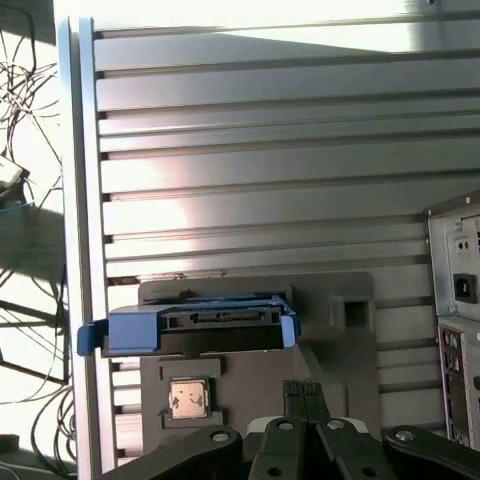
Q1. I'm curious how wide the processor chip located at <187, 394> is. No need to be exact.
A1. 3 centimeters.

